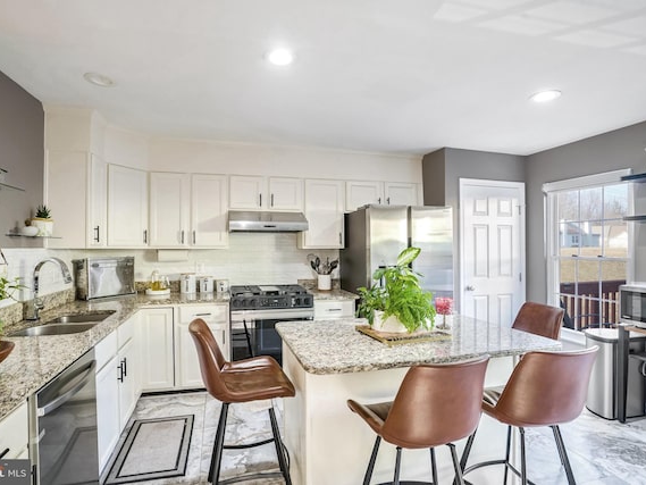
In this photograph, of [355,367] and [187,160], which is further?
[187,160]

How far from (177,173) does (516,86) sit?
3.12 metres

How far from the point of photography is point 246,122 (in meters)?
3.25

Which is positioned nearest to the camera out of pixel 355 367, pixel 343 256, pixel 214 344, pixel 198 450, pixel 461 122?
pixel 355 367

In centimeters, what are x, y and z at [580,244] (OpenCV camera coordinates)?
(275, 2, 393)

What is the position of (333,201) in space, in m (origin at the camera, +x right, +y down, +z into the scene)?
(0.11, -0.47, 4.16)

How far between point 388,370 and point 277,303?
1.86 metres

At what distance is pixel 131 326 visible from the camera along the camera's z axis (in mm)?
2908

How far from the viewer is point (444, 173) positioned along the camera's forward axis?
4.10 metres

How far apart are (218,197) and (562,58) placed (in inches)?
122

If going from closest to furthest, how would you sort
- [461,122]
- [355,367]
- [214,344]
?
[355,367]
[214,344]
[461,122]

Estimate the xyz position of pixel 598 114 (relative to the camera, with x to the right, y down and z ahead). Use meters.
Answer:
(2.32, -1.08, 3.09)

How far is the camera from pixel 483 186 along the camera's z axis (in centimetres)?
427

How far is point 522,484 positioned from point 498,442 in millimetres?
340

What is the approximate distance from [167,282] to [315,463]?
2.78 metres

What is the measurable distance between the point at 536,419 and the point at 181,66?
2.68 m

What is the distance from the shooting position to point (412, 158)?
4.47m

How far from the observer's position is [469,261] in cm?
420

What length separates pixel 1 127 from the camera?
2287 mm

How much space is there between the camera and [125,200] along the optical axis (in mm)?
3422

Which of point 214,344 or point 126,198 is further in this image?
point 126,198

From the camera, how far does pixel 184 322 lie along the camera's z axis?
3358 millimetres

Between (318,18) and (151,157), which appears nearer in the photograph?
(318,18)
